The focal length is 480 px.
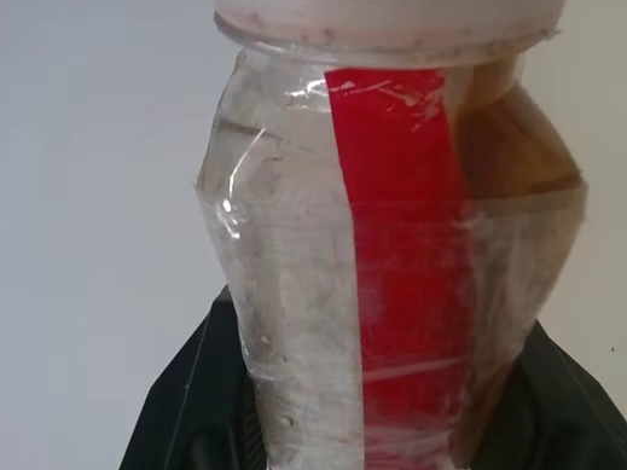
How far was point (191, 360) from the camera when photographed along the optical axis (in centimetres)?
6.7

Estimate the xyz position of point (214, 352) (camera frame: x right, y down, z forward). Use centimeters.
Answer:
(-1.4, 1.7, 6.8)

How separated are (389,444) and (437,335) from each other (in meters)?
0.019

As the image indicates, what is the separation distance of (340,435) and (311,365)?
0.012 metres

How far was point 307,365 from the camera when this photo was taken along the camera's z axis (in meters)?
0.064

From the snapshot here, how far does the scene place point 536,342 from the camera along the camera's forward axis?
0.224 ft

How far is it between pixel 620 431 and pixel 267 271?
2.03 inches

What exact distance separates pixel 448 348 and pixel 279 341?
22 millimetres

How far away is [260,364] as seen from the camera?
6.6 cm

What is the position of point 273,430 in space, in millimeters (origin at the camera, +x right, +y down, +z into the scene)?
(-6, 29, 71)

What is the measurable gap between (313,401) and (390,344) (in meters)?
0.014

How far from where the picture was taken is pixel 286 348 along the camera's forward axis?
2.52 inches

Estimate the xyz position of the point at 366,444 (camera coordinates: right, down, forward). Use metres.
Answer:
(0.008, 0.030, 0.068)

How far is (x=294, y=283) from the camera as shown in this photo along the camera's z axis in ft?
0.199

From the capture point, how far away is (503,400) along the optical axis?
0.066 metres

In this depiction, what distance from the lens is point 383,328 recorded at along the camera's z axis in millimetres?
61

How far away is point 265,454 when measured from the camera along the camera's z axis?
74 mm
